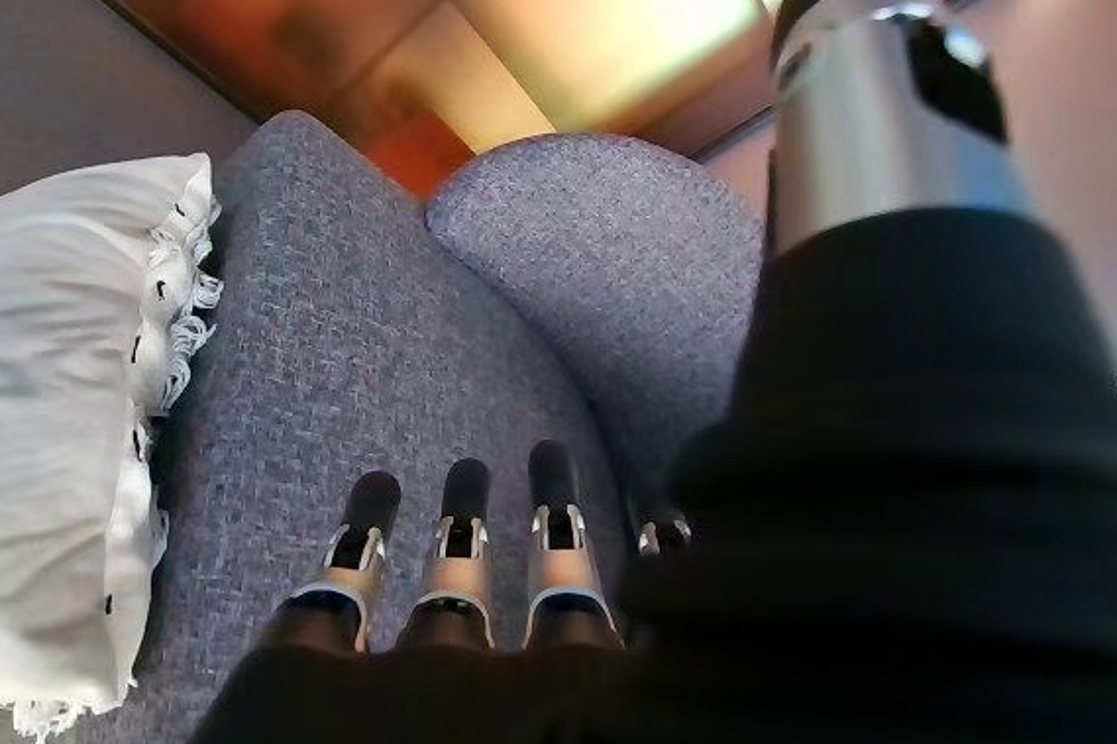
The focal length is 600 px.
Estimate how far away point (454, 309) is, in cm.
67.2
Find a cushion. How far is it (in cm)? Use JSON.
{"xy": [10, 436], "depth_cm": 34.6}
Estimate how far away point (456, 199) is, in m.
0.706
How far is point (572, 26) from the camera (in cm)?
111.1
